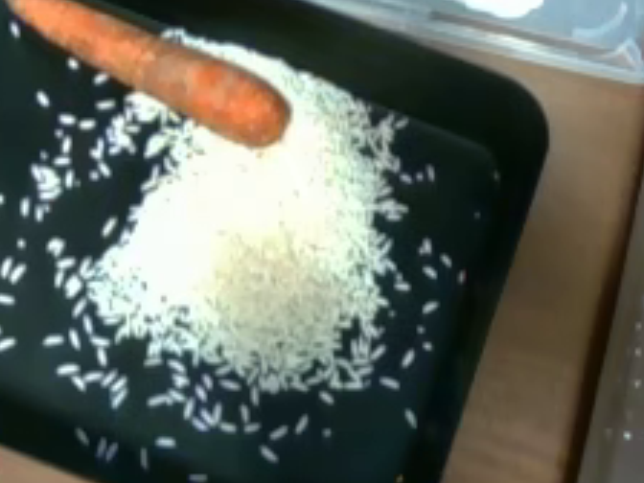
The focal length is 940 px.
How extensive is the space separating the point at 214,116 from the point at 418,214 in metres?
0.09

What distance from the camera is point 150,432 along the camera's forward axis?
1.097 ft

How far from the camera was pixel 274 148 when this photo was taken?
0.37 metres

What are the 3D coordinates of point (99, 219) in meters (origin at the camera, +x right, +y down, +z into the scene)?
(-0.082, -0.009, 0.361)

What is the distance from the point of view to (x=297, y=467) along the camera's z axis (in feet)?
1.09

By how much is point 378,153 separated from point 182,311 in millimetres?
98

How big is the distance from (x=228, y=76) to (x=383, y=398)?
0.13 m

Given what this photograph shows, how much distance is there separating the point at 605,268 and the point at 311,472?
13.9 centimetres

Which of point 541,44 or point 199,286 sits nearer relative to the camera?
point 199,286

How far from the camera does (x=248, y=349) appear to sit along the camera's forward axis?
0.35 metres

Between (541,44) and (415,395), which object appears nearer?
(415,395)

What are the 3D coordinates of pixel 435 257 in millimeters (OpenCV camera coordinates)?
(44, 6, 360)

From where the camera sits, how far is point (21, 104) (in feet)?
1.24

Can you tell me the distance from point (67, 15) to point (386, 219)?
0.490 feet

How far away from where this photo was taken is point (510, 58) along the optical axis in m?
0.40

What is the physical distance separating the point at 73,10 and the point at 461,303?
19.1cm

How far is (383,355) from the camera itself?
34.7 centimetres

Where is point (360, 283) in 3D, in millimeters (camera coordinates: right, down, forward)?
(15, 15, 356)

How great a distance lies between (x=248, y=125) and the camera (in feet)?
1.17

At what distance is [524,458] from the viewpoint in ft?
1.11
